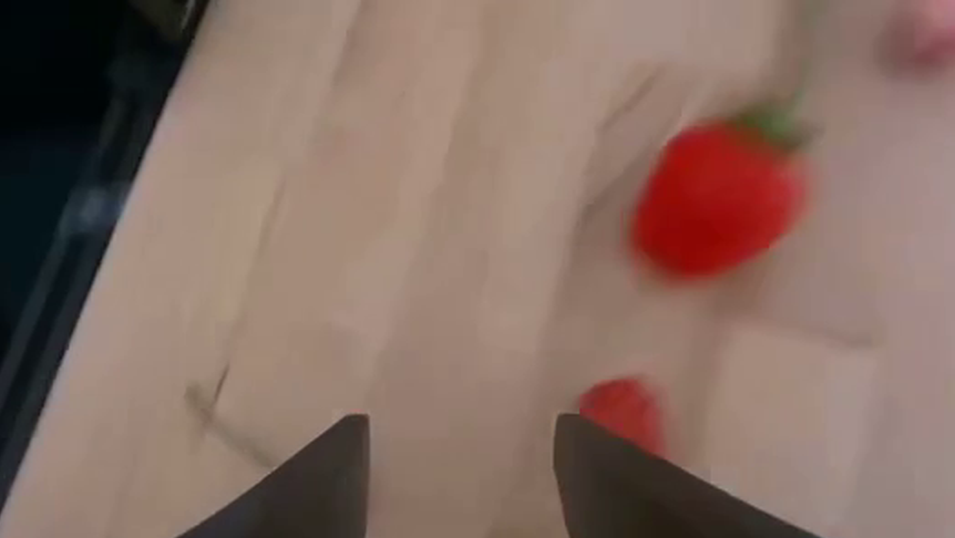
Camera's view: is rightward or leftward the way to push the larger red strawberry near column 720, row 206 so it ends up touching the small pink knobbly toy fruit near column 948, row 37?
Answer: rightward
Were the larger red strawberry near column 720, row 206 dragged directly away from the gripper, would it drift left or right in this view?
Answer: right
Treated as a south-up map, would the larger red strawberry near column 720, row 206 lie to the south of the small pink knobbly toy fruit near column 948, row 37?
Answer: no
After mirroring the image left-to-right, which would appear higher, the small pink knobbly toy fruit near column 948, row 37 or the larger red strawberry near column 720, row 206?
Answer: the small pink knobbly toy fruit
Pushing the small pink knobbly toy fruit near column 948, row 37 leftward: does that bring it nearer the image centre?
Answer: yes
